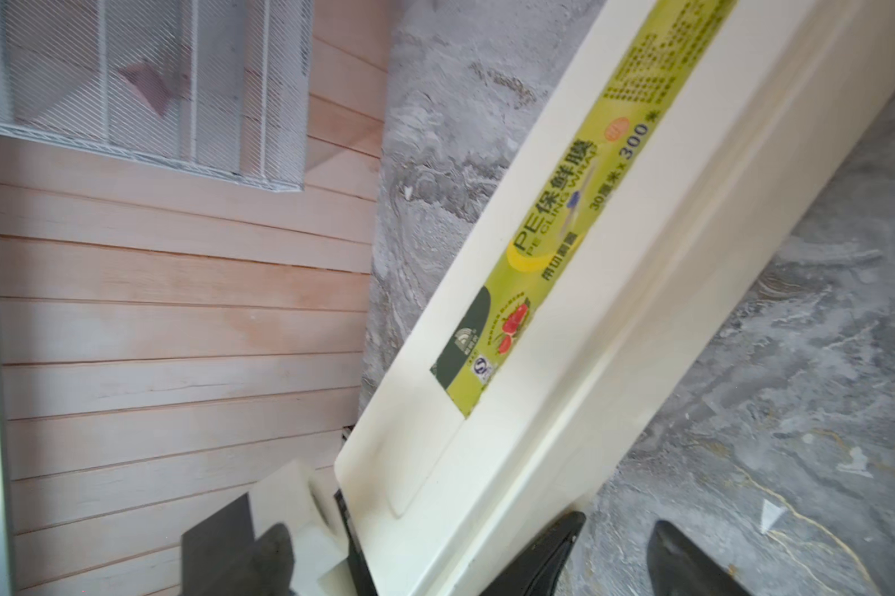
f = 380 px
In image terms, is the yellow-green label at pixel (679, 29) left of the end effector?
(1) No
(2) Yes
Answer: (1) No
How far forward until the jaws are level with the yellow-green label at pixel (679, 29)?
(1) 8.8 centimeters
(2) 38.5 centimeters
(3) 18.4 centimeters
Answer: (1) 8.8 centimeters
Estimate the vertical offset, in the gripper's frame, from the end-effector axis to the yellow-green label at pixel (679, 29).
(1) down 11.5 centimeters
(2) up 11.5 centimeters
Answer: (2) up 11.5 centimeters
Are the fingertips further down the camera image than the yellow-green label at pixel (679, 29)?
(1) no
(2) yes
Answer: (2) yes
